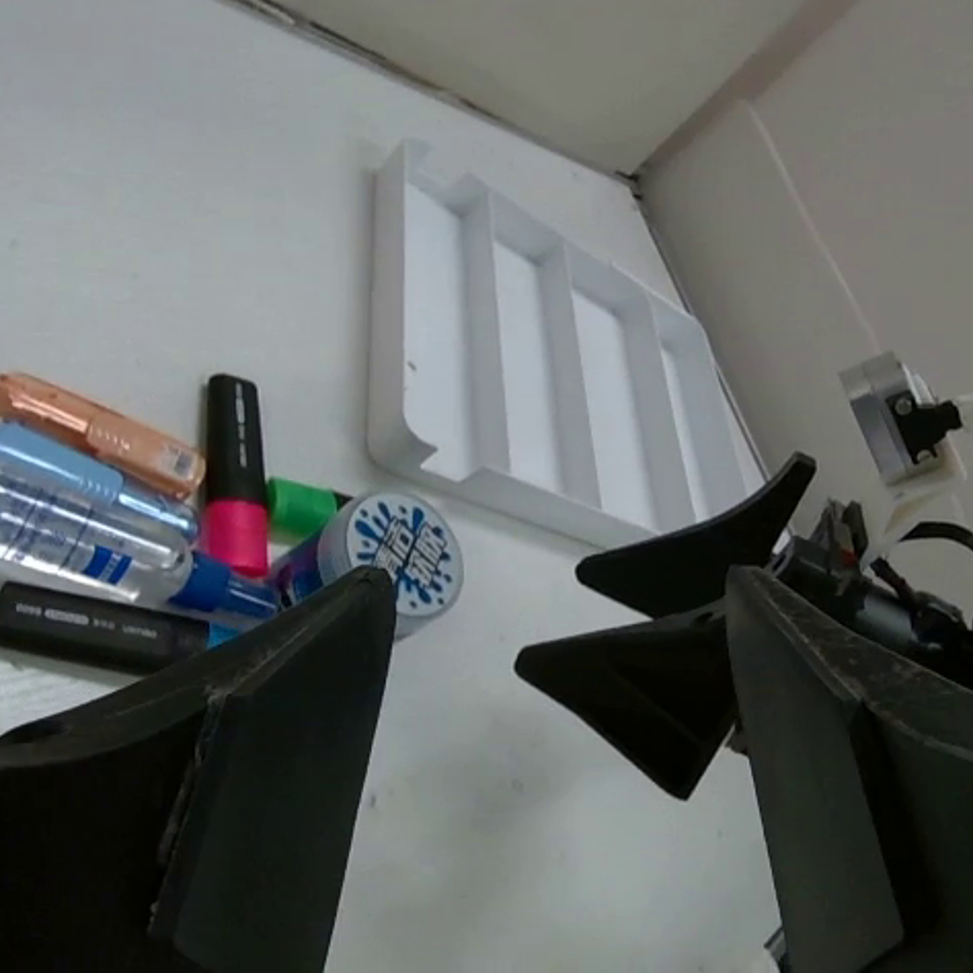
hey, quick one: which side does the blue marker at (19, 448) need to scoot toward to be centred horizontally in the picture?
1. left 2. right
2

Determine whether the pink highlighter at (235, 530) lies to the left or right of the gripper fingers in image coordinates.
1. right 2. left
2

